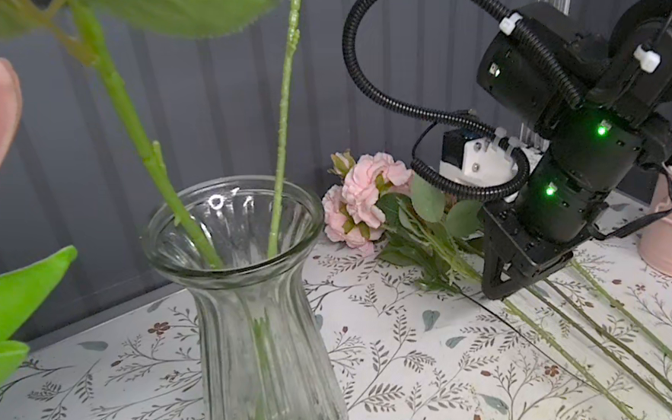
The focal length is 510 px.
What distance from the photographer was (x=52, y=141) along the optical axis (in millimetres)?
520

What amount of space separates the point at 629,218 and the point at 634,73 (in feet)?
1.46

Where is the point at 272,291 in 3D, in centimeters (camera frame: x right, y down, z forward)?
(-3.2, 4.3, 29.8)

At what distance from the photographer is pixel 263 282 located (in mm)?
286

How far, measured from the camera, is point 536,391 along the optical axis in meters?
0.43

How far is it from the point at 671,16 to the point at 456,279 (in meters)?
0.36

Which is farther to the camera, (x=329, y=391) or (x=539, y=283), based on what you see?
(x=539, y=283)

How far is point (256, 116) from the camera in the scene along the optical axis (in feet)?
1.99

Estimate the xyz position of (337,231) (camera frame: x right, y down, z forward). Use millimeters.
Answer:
(7, 25, 603)

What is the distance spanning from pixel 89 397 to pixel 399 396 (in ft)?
0.89

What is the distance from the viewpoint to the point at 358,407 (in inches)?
17.51

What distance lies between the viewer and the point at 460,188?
0.39 metres

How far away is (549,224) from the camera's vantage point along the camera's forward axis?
1.167 ft

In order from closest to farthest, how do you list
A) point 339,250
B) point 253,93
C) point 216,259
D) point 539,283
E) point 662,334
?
point 216,259, point 662,334, point 539,283, point 253,93, point 339,250

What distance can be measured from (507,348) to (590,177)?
0.21m

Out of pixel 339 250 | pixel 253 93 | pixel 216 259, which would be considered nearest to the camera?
pixel 216 259

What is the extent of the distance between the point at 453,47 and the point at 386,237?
0.29 metres

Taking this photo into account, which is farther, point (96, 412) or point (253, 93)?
point (253, 93)

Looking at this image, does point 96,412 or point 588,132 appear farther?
point 96,412

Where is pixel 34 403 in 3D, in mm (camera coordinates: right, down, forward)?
(-251, 158, 492)

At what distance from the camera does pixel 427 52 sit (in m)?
0.70

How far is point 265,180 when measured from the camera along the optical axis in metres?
0.34

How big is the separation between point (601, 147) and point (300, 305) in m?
0.22
